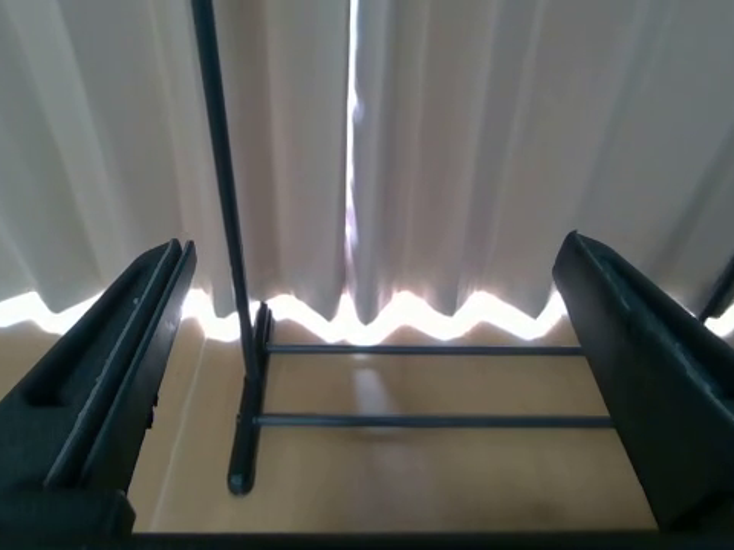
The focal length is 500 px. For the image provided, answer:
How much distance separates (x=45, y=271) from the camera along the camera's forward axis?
100.7 centimetres

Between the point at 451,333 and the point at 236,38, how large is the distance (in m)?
0.701

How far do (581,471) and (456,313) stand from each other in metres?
0.379

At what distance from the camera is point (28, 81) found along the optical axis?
0.771 metres

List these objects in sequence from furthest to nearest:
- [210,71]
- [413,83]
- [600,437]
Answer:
1. [600,437]
2. [413,83]
3. [210,71]

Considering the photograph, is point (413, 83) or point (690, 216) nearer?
point (413, 83)

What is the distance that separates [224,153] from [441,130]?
0.385 metres

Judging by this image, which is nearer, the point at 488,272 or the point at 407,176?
the point at 407,176

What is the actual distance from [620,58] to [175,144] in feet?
2.339

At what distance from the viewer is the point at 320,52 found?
736 millimetres

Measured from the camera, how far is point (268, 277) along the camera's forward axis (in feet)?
3.504

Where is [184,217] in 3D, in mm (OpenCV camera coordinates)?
(-354, -112, 952)

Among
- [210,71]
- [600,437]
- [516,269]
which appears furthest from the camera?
[516,269]

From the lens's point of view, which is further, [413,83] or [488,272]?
[488,272]

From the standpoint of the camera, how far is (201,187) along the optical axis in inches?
34.13

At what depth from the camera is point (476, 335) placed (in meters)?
1.088

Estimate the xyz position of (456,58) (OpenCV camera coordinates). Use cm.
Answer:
(13.4, -32.8, 77.0)

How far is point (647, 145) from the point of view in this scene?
0.877m

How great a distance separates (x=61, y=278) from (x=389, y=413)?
0.743 metres

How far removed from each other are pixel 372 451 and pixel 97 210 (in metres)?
0.680

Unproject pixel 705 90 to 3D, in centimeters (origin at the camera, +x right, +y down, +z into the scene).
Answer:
(52.7, -28.8, 81.5)

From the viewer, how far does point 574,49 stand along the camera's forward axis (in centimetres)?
76.8

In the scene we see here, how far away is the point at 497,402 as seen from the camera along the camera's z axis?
0.967 m
